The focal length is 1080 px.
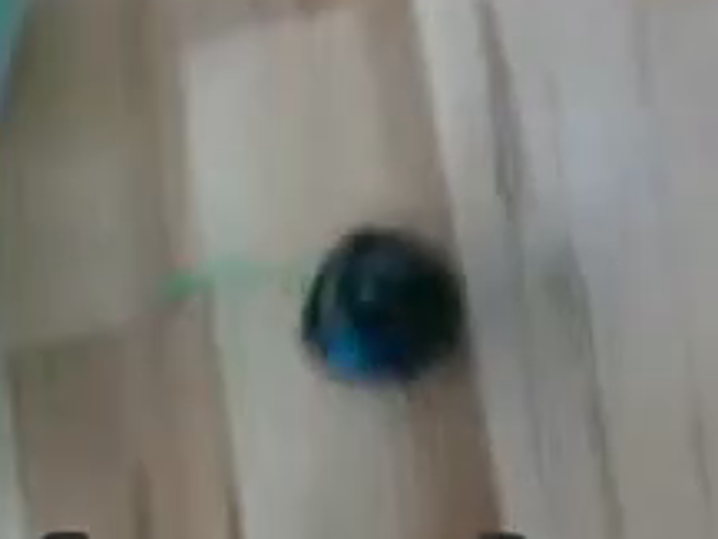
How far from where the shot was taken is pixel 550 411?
6.83 inches

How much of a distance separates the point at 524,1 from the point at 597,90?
0.019m

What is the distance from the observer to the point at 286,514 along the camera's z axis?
0.589 ft

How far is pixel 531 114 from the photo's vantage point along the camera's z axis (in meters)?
0.181

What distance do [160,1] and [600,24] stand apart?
0.076m

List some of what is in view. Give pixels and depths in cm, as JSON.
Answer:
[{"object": "small dark berry", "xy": [385, 305], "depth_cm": 17.1}]

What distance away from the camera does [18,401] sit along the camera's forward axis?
193 millimetres

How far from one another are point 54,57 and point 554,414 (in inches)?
4.40

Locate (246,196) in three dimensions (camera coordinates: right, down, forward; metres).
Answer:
(-0.020, -0.012, 0.189)

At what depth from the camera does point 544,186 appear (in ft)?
0.588

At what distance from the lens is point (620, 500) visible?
0.555 feet

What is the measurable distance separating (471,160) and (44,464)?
3.65 inches

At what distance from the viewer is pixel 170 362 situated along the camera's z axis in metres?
0.188

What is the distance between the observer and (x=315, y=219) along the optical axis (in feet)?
0.611

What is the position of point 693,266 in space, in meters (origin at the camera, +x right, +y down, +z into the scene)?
(0.050, 0.000, 0.173)
